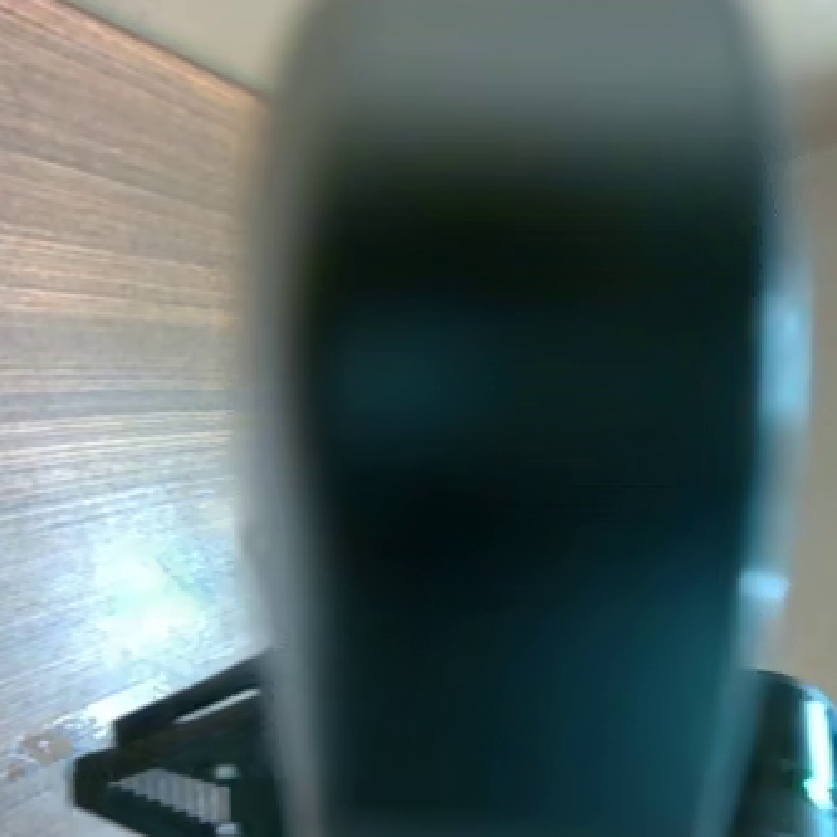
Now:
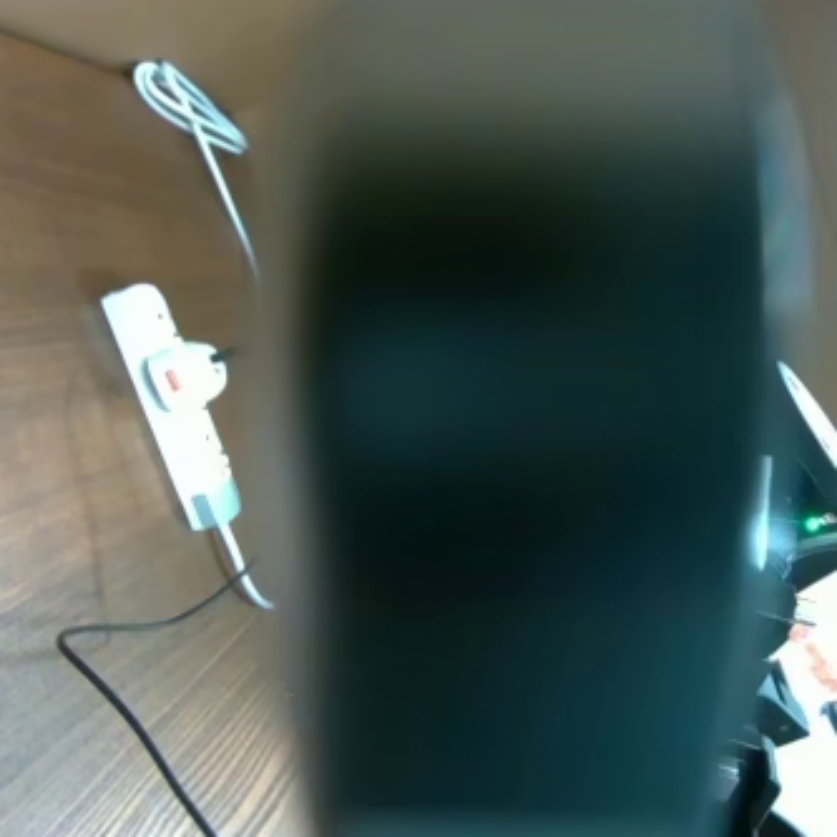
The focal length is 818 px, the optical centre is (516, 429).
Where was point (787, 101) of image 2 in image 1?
out of view
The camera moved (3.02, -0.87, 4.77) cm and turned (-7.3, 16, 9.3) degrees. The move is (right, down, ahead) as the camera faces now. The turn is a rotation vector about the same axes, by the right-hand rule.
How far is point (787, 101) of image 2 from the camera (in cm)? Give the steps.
Match in image 1: out of view, so can't triangulate
Depth: about 94.4 cm
